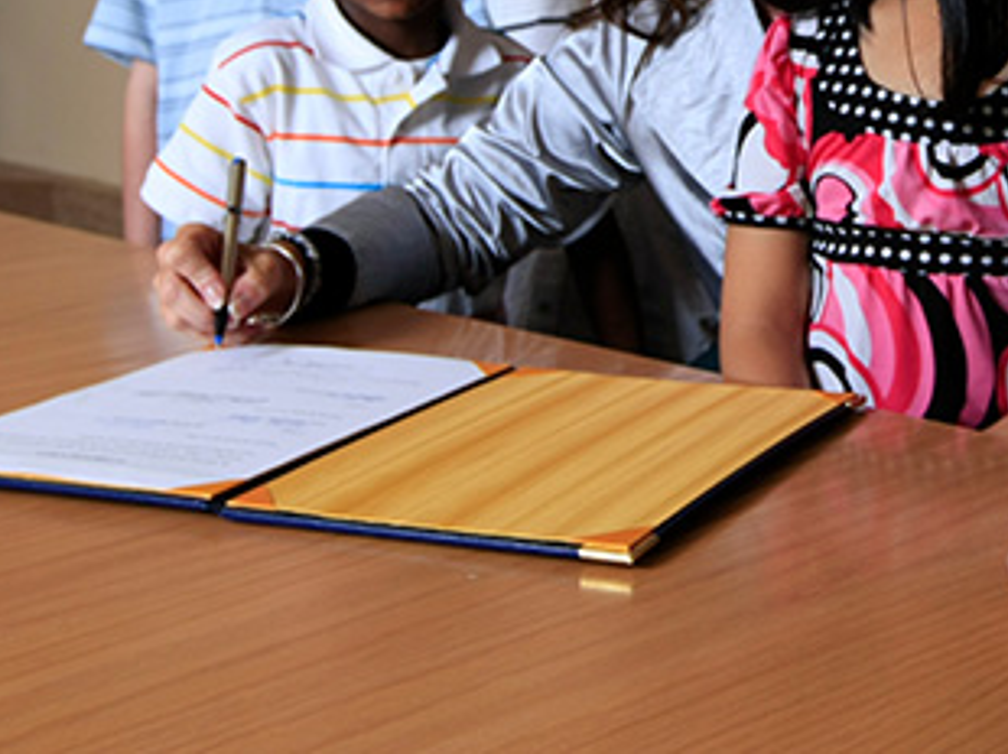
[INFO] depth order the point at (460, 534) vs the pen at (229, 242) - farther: the pen at (229, 242)
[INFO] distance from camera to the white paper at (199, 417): 5.1 feet
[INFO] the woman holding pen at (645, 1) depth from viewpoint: 7.4 feet
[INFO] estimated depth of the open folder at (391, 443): 5.0 feet
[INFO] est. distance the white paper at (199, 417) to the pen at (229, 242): 0.6 feet
